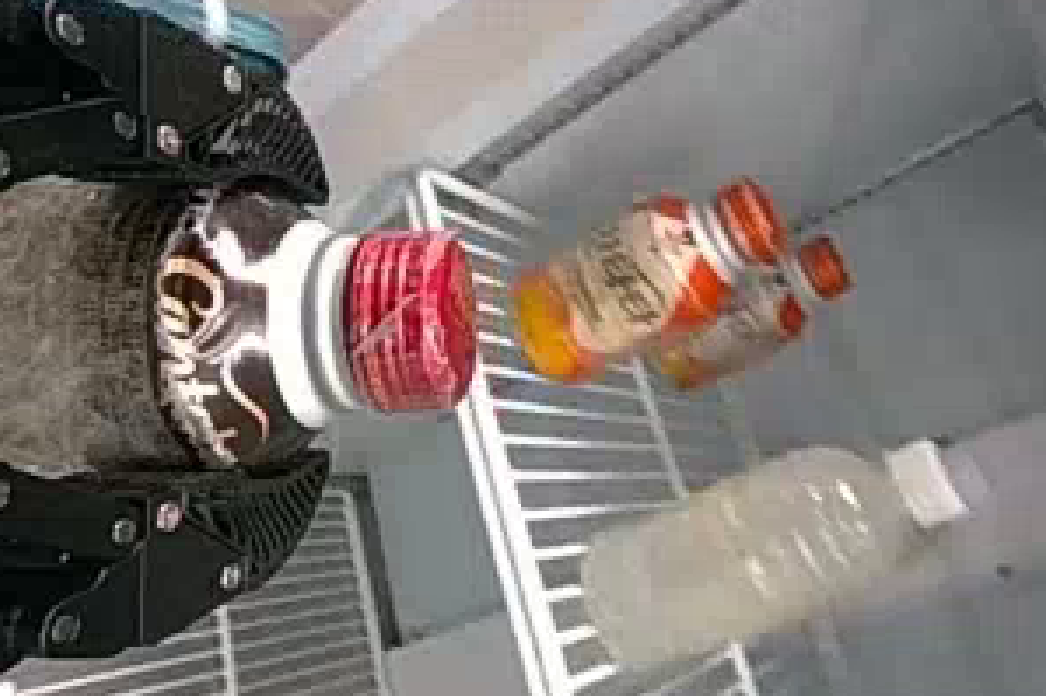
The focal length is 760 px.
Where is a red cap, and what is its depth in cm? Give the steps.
Pixel: (411, 295)
Edge pixels: (411, 232), (411, 407)
Span in the image = 407 - 232 = 175 px
Physical span ≈ 3.8 cm
Depth = focal length * physical span / span in the image = 760 * 3.8 / 175 = 16.5 cm
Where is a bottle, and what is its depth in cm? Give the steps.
Pixel: (638, 285)
Edge pixels: (519, 341), (776, 212)
Span in the image = sqrt((776 - 519)^2 + (341 - 212)^2) = 288 px
Physical span ≈ 13.1 cm
Depth = focal length * physical span / span in the image = 760 * 13.1 / 288 = 34.6 cm
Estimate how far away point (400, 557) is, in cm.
81.4
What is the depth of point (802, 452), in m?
0.30
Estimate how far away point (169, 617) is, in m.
0.13
